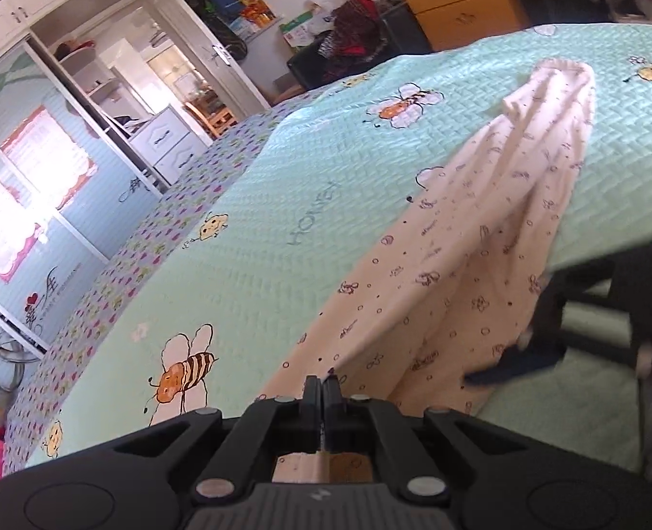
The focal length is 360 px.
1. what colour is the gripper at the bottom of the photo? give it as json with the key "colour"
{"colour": "black"}
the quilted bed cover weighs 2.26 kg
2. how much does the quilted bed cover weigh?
the quilted bed cover weighs 2.26 kg.
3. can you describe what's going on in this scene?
a black gripper is held over a bed with a quilted cover that has cartoon bees on it, and a light peach printed cloth is laid out across it. the view is tilted, with glossy pale blue panels on the left and a doorway leading to another room behind. there's some clutter and an orange-brown drawer unit at the back.
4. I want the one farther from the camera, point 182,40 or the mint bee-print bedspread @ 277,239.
point 182,40
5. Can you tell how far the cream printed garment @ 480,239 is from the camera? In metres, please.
0.25 meters
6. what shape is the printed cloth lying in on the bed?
long and tapered, narrower at the far end
